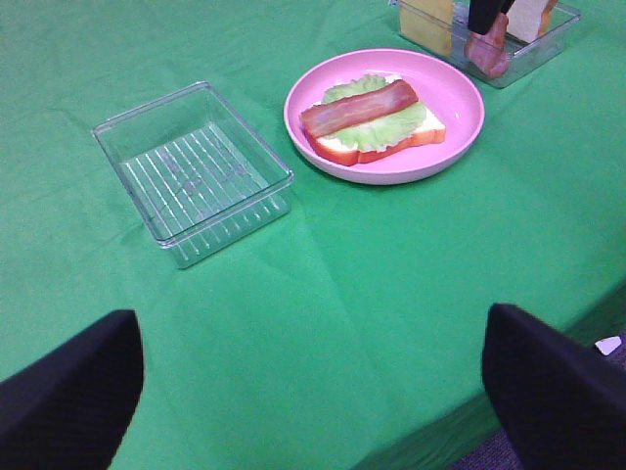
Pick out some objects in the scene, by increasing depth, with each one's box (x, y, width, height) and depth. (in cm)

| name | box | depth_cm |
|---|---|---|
| green lettuce leaf | [323, 74, 103, 78] | 50.0 |
| bread slice | [308, 108, 138, 57] | 50.3 |
| clear plastic container | [92, 82, 201, 186] | 50.7 |
| bacon slice | [300, 79, 119, 59] | 51.3 |
| pink plate | [284, 49, 200, 136] | 55.1 |
| bacon slice | [465, 13, 44, 66] | 55.4 |
| clear plastic container | [395, 0, 186, 88] | 59.6 |

